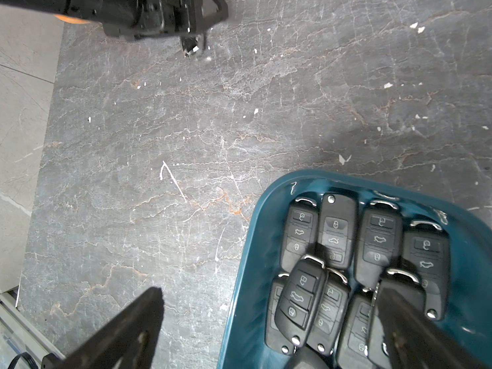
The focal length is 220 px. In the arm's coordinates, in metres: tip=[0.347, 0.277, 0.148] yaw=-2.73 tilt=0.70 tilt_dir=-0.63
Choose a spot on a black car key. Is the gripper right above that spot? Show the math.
Black car key: at (377, 250)
Spot straight below the gripper: (325, 246)
Error right in the image ≈ 0.043 m
Error up in the image ≈ 0.000 m
Image right, in the arm's axes = (cos(yaw), sin(yaw)) = (cos(-2.73), sin(-2.73)) = (-0.916, -0.400)
Image up, in the arm's axes = (-sin(yaw), cos(yaw)) = (0.400, -0.916)
Move = error right × image right + error up × image up = 0.043 × (-0.916, -0.400) + 0.000 × (0.400, -0.916) = (-0.039, -0.017) m
Target = tip + move = (0.347, 0.277) + (-0.039, -0.017) = (0.308, 0.260) m
Distance to move = √((-0.039)² + (-0.017)²) = 0.043 m
Lined up (within 0.02 m)? 0.043 ≥ 0.02, so no
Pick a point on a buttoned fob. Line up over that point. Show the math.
Buttoned fob: at (425, 245)
Spot straight below the gripper: (325, 246)
Error right in the image ≈ 0.077 m
Error up in the image ≈ 0.007 m
Image right, in the arm's axes = (cos(yaw), sin(yaw)) = (cos(-2.73), sin(-2.73)) = (-0.916, -0.400)
Image up, in the arm's axes = (-sin(yaw), cos(yaw)) = (0.400, -0.916)
Move = error right × image right + error up × image up = 0.077 × (-0.916, -0.400) + 0.007 × (0.400, -0.916) = (-0.068, -0.037) m
Target = tip + move = (0.347, 0.277) + (-0.068, -0.037) = (0.279, 0.240) m
Distance to move = √((-0.068)² + (-0.037)²) = 0.077 m
Lined up before the move (within 0.02 m)? 0.077 ≥ 0.02, so no
